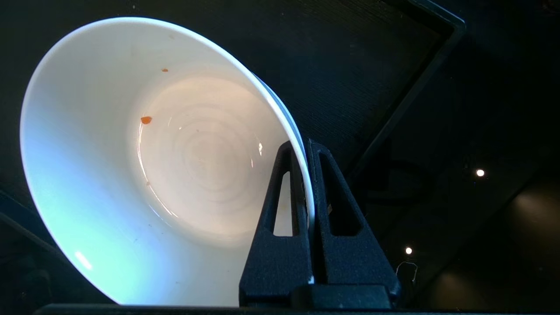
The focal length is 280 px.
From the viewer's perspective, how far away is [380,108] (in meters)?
0.15

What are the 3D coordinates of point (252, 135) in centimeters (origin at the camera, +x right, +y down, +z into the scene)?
(-1.4, -1.2, 13.9)

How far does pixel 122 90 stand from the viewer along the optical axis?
0.13 m

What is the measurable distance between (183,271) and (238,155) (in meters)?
0.07

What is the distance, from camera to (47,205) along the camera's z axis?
122mm

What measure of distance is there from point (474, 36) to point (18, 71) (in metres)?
0.28

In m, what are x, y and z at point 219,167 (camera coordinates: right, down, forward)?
(-0.032, 0.004, 0.147)

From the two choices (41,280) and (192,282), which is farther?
(41,280)

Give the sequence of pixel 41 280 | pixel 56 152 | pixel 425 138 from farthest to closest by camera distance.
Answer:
pixel 41 280, pixel 425 138, pixel 56 152

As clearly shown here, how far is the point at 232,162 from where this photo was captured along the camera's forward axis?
14.5cm

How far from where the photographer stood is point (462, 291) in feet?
0.54

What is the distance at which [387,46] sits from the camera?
5.49 inches

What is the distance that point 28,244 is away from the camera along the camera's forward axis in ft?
0.72

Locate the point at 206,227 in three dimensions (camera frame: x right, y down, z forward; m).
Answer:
(-0.041, 0.037, 0.155)

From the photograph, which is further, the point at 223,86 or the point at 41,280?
the point at 41,280

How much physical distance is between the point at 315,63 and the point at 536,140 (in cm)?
11.9

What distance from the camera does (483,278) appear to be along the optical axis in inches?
6.29

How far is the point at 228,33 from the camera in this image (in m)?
0.15

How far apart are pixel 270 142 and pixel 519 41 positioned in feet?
0.43

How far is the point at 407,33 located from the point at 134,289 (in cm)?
18.0

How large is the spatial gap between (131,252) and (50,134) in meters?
0.07

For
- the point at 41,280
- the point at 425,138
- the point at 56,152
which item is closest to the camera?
the point at 56,152

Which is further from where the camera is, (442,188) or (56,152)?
(442,188)
